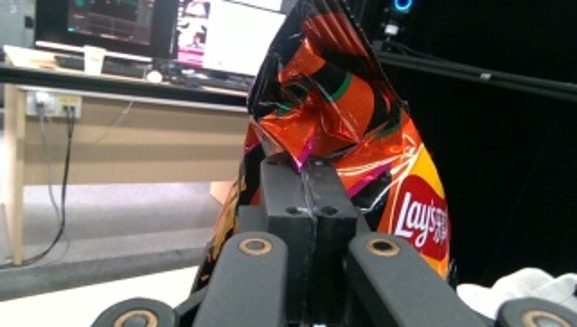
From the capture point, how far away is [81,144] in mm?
1406

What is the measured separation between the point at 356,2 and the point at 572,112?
79.7cm

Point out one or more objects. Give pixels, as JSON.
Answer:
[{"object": "chip bag", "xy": [342, 117]}]

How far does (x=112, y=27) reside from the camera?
1670 mm

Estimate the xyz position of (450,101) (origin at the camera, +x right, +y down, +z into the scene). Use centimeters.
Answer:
(54.0, -20.7, 137.0)

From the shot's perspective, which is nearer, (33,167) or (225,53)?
(33,167)

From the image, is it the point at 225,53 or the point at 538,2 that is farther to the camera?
the point at 225,53

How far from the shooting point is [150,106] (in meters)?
1.525

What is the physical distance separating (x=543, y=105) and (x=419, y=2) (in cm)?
56.1

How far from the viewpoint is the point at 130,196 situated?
222.7cm

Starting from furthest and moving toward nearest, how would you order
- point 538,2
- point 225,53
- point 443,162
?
1. point 225,53
2. point 443,162
3. point 538,2

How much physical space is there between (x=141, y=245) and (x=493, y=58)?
1603mm

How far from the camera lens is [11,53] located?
146.8cm

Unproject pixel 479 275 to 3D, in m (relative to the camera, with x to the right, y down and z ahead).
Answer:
(0.614, 0.365, 1.301)

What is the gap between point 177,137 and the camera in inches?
65.29

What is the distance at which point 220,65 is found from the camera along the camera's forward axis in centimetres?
209.5

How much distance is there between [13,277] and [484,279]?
167.1 cm

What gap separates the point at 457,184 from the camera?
1.355 metres
